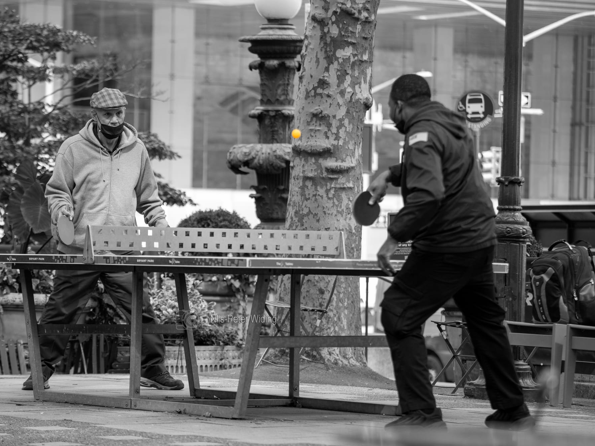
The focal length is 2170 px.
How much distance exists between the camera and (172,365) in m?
20.4

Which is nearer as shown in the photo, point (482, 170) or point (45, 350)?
point (45, 350)

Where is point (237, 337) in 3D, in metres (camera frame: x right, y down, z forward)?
(-0.59, 1.14, 21.59)

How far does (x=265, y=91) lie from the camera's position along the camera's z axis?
23.8 m

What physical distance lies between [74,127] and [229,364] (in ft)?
48.9

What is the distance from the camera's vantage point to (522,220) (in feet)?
54.6

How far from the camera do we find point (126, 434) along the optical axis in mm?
9897

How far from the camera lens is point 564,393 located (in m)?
15.1

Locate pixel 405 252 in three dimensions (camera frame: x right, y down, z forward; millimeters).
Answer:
(899, 242, 18033)

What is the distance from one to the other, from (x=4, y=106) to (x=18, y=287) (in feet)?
36.2

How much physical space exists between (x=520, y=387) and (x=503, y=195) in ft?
22.0

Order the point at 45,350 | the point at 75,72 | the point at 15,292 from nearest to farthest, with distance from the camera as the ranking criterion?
1. the point at 45,350
2. the point at 15,292
3. the point at 75,72

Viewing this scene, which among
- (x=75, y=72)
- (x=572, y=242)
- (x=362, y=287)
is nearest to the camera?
(x=572, y=242)

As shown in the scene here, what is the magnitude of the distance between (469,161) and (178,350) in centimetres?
1029

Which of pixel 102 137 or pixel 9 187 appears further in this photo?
pixel 9 187

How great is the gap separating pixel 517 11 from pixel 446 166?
7.06 m

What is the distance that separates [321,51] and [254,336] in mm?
8890

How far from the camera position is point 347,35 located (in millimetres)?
19610

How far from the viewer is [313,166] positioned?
19.8m

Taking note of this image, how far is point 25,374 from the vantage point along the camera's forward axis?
2101 cm

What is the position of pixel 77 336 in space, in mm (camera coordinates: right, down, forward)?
(-2072, 1067, 20449)

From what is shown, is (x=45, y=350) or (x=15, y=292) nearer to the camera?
(x=45, y=350)

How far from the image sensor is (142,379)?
584 inches
